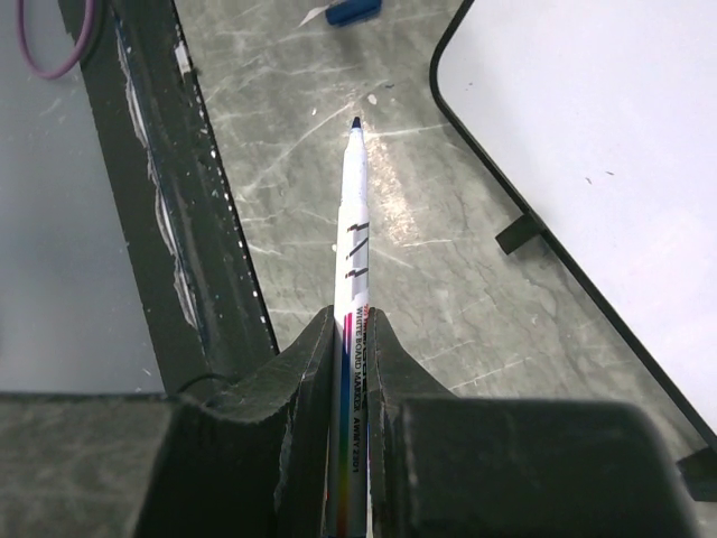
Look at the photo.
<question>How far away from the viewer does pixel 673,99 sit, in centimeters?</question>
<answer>17.7cm</answer>
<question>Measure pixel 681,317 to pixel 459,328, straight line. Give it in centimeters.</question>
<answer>11.8cm</answer>
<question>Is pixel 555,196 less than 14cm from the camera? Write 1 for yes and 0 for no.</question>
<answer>0</answer>
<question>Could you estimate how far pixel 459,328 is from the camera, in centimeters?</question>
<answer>27.9cm</answer>
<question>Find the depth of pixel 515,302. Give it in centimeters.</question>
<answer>26.6cm</answer>
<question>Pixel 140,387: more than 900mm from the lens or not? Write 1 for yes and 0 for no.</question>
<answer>0</answer>
